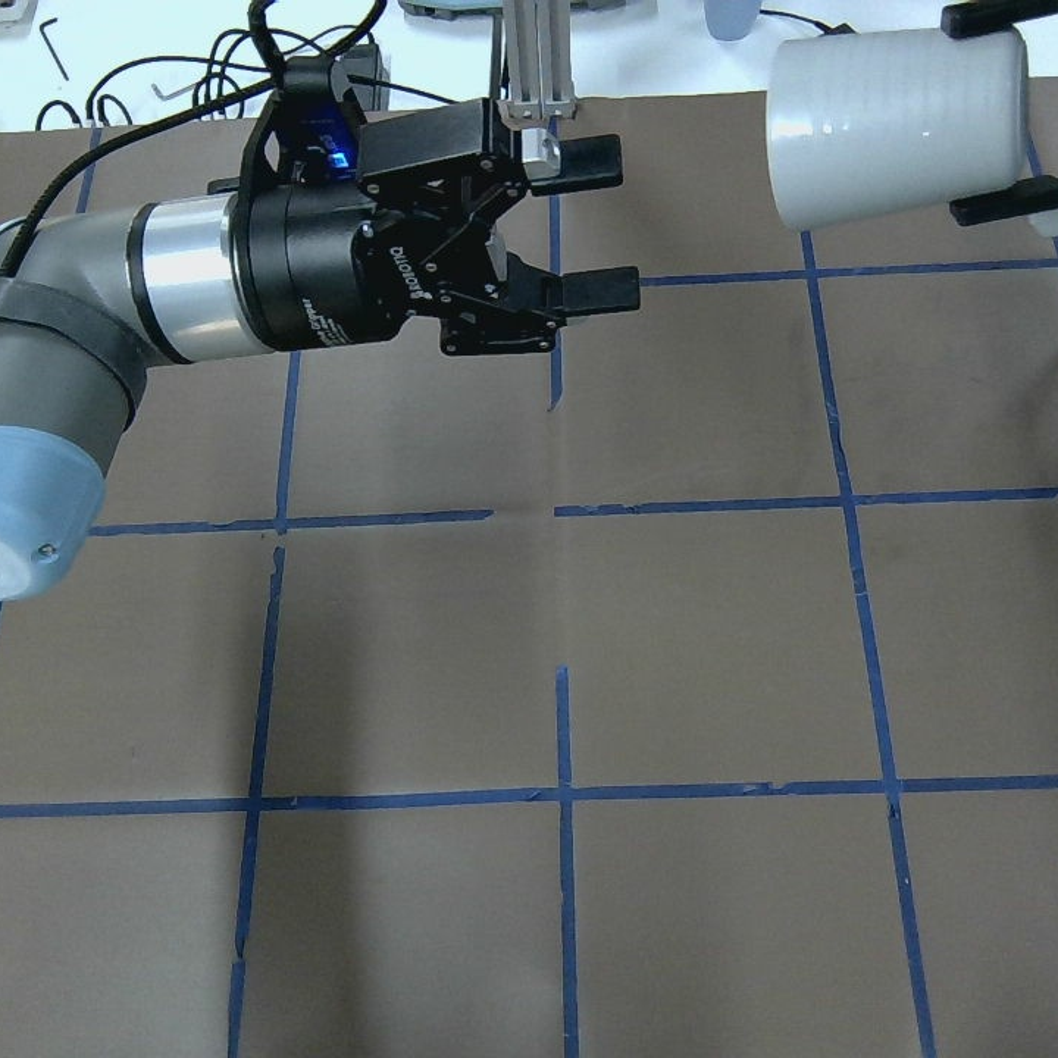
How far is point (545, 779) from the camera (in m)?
0.790
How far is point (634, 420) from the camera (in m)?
0.914
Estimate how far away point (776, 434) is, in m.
0.904
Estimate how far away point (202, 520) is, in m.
0.902
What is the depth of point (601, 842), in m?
0.770
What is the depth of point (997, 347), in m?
0.929
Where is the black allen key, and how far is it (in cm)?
(43, 28), 129.0 cm
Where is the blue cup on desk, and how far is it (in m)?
(729, 21), 1.189 m
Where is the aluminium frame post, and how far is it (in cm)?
(540, 40), 97.8 cm
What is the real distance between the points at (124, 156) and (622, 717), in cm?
79.4
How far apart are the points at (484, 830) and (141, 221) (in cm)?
50.2
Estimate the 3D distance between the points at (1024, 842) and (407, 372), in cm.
63.9
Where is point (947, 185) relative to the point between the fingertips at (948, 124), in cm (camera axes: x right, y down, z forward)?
-0.2, 2.4, -0.4
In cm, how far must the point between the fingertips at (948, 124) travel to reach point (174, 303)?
32.8
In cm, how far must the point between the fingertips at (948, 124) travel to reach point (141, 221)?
34.0
